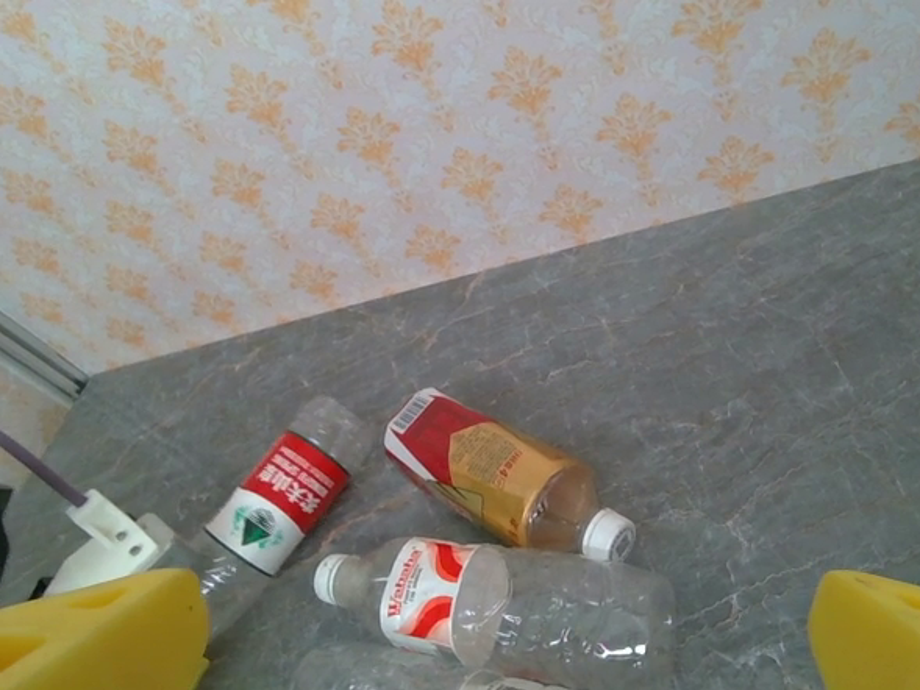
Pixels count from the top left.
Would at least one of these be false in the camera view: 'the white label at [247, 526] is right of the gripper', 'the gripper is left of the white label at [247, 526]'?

Yes

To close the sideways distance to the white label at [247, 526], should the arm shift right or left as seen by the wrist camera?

Left

